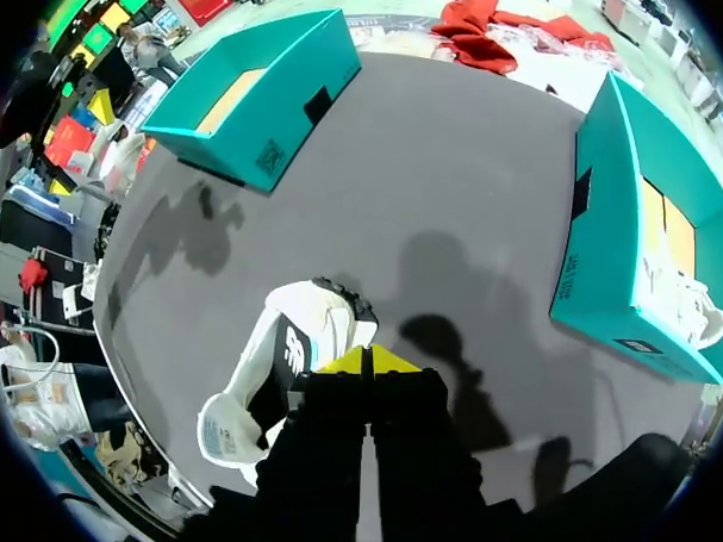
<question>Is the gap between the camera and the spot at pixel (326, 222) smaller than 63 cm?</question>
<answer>yes</answer>
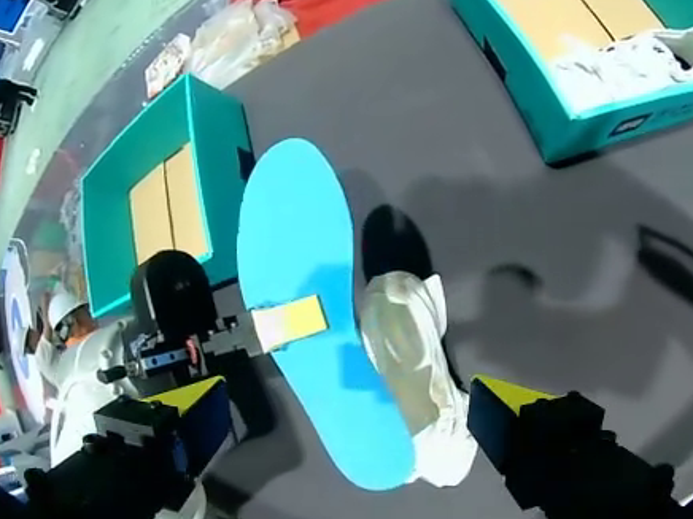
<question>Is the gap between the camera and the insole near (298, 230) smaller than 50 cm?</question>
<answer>yes</answer>
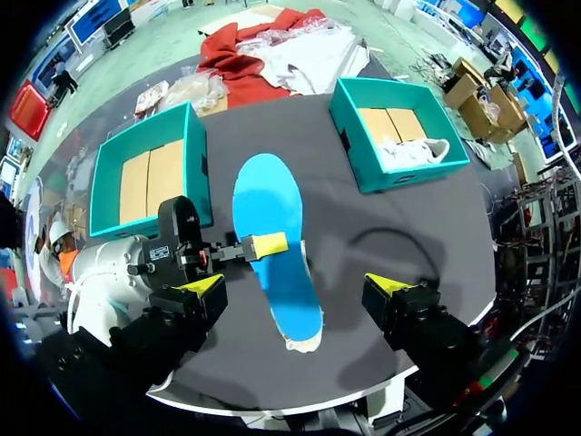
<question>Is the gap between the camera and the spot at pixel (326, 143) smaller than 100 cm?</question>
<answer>yes</answer>
